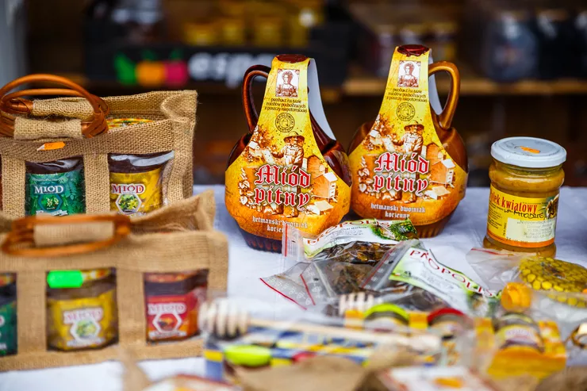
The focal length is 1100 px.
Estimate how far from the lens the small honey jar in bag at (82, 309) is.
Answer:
Approximately 92.7 cm
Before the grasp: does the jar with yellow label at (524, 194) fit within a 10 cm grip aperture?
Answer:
Yes
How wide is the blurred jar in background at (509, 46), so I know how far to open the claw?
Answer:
Approximately 9.5 cm
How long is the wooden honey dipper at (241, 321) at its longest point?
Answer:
Approximately 19.3 cm
